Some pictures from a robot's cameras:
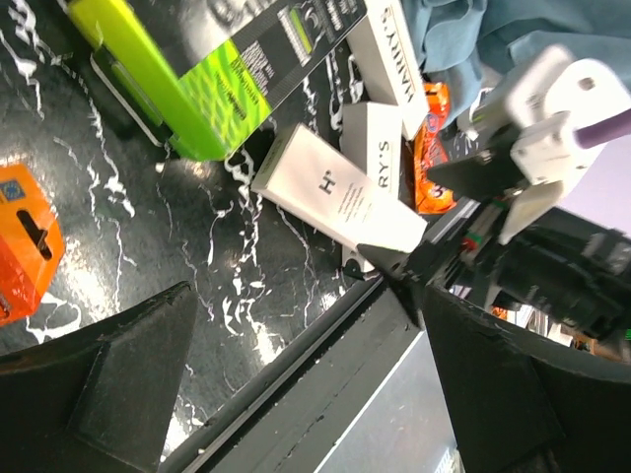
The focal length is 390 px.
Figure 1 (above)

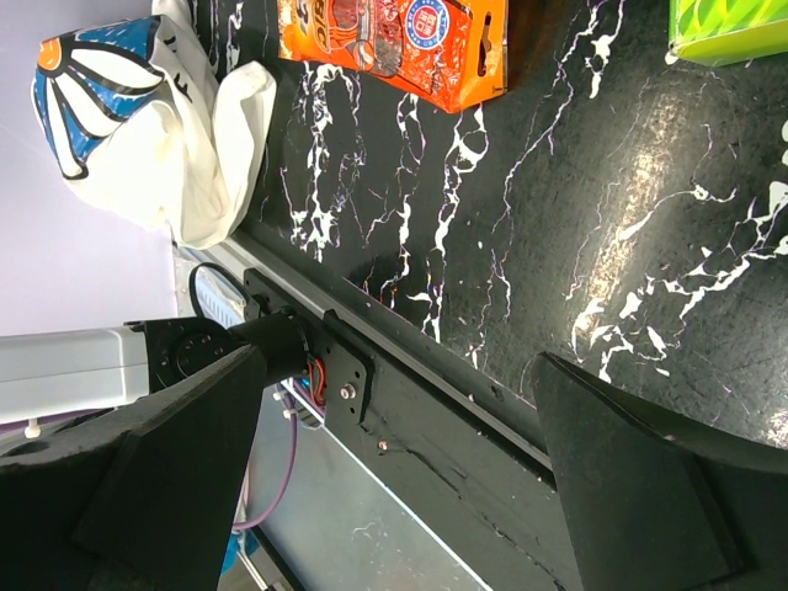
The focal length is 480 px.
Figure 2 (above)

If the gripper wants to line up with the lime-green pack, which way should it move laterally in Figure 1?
left
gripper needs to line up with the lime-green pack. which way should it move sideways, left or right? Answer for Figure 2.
right
